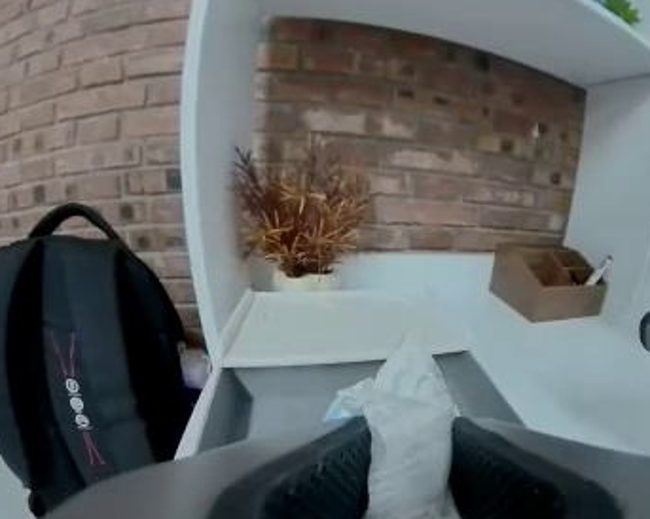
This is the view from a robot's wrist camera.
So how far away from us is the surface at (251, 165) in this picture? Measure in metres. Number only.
0.404

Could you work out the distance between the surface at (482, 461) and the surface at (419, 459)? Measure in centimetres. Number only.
2.4

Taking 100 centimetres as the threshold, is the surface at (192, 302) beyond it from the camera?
No.

